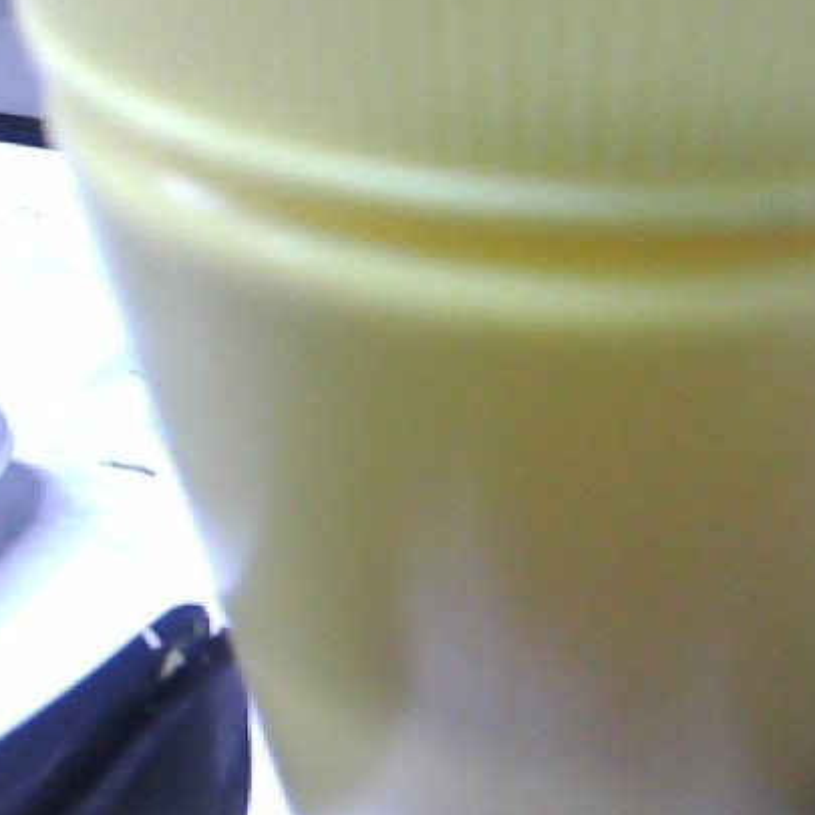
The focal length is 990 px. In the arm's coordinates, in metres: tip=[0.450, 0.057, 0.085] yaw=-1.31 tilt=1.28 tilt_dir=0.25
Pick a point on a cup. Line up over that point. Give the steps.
Cup: at (602, 298)
Going straight down, the gripper lands at: (534, 667)
Gap right in the picture ≈ 0.006 m
Gap up in the picture ≈ -0.004 m
Picture right, in the arm's axes = (cos(yaw), sin(yaw)) = (cos(-1.31), sin(-1.31)) = (0.258, -0.966)
Picture up, in the arm's axes = (-sin(yaw), cos(yaw)) = (0.966, 0.258)
Move = gap right × picture right + gap up × picture up = 0.006 × (0.258, -0.966) + (-0.004) × (0.966, 0.258) = (-0.002, -0.007) m
Goal = tip + move = (0.450, 0.057) + (-0.002, -0.007) = (0.448, 0.050) m
Distance to move = √((-0.002)² + (-0.007)²) = 0.007 m
Lined up before the move (within 0.02 m)? 0.007 < 0.02, so yes
